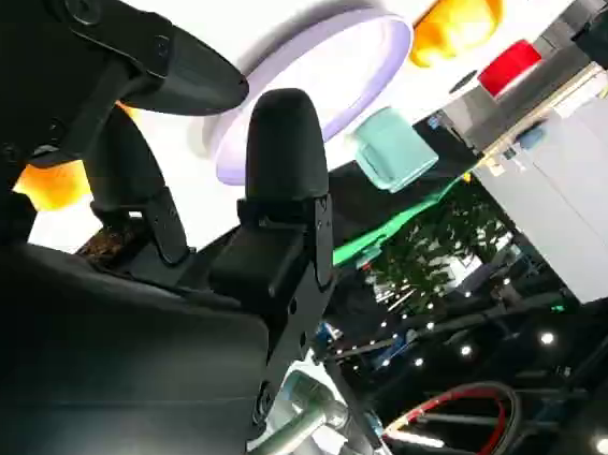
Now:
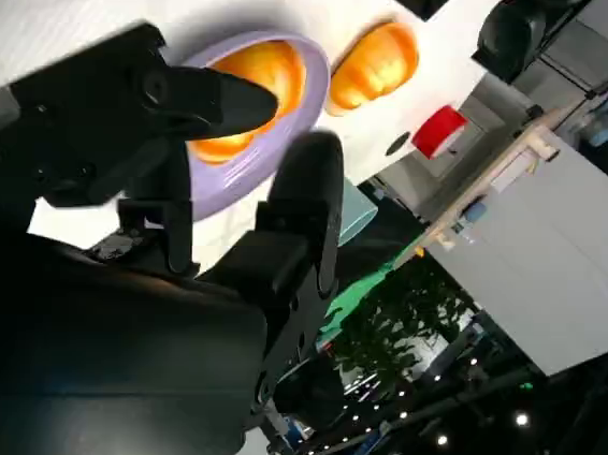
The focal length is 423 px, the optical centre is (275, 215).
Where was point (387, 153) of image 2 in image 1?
[450, 92]
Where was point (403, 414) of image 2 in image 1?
[430, 325]
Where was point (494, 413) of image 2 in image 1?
[521, 330]
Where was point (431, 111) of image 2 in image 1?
[503, 48]
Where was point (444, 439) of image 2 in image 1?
[467, 349]
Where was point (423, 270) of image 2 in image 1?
[467, 194]
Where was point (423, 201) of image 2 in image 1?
[476, 123]
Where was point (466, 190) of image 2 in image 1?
[525, 115]
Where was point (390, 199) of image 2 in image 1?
[444, 128]
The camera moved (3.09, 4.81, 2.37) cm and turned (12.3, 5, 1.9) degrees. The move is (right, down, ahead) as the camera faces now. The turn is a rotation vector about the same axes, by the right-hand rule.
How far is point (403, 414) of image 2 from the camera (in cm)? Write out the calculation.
Match in image 1: (430, 325)
Lens distortion: small
Corrected for the turn = (430, 325) rotated by (-12.3, -5, -1.9) degrees = (405, 419)
Parallax in y = 419 - 414 = 5 px, too small to triangulate
Depth by eye ~ 441.4 cm
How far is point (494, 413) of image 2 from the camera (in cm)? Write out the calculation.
Match in image 1: (521, 330)
Lens distortion: small
Corrected for the turn = (521, 330) rotated by (-12.3, -5, -1.9) degrees = (497, 419)
Parallax in y = 419 - 413 = 6 px, too small to triangulate
Depth by eye ~ 403.1 cm
